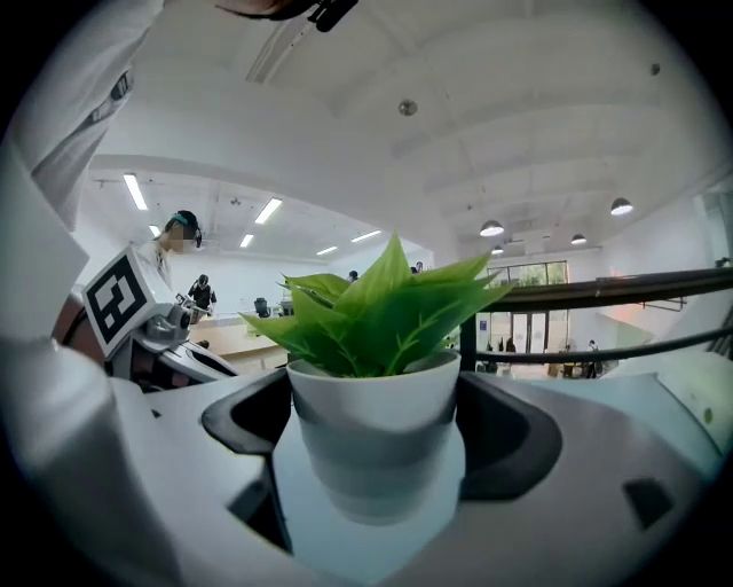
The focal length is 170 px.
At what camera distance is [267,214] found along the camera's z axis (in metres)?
3.092

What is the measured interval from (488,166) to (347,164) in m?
3.016

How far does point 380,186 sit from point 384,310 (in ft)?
10.475

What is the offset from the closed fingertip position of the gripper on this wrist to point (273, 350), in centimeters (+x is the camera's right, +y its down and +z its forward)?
(-60.3, 31.4, 81.9)

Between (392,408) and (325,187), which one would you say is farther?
(325,187)

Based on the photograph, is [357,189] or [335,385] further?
[357,189]

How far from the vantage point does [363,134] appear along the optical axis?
217.5cm

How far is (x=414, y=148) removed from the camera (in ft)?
8.621

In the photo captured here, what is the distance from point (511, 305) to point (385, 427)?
57.6cm

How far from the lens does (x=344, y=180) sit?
214.1cm

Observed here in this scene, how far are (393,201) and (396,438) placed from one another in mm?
3514

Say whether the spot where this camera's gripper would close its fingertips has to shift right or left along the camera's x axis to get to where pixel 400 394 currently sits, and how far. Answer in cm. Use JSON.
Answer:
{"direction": "right", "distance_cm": 2.0}

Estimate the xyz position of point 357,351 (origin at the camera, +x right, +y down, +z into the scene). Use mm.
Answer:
(-10, 37, 99)

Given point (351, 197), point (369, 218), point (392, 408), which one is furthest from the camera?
point (369, 218)

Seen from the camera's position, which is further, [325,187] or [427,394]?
[325,187]

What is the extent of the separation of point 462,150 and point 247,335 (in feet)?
14.041

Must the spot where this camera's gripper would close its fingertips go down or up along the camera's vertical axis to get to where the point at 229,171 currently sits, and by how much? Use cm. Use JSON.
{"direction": "up", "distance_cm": 109.8}

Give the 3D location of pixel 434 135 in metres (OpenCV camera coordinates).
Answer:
(1.059, -2.688, 2.330)

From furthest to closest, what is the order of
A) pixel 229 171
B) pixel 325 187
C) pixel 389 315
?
1. pixel 325 187
2. pixel 229 171
3. pixel 389 315

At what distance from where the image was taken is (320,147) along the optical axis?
1732 millimetres

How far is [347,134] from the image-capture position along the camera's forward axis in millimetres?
1959

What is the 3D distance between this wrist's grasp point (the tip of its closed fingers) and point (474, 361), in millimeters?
601

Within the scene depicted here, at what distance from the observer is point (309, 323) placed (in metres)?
0.101

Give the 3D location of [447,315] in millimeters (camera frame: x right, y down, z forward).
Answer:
(45, 16, 100)

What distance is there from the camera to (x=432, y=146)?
2.543m

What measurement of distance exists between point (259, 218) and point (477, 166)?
4.777 meters

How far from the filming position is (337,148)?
1911 millimetres
